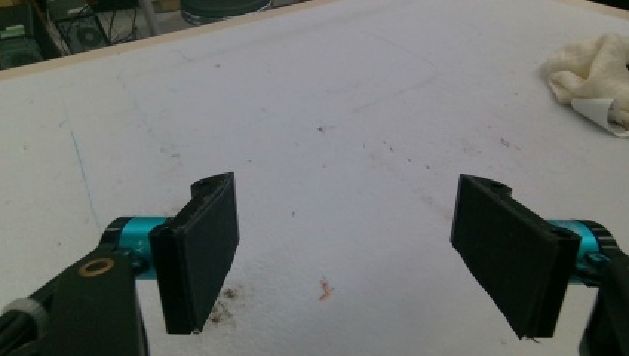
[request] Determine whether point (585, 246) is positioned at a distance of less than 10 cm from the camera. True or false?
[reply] true
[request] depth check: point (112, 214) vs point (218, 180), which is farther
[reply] point (112, 214)
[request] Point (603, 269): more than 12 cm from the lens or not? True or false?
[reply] false
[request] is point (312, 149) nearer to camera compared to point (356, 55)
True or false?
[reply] true
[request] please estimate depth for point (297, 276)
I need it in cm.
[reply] 17.5 cm
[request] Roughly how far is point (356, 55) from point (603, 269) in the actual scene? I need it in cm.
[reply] 33.6 cm
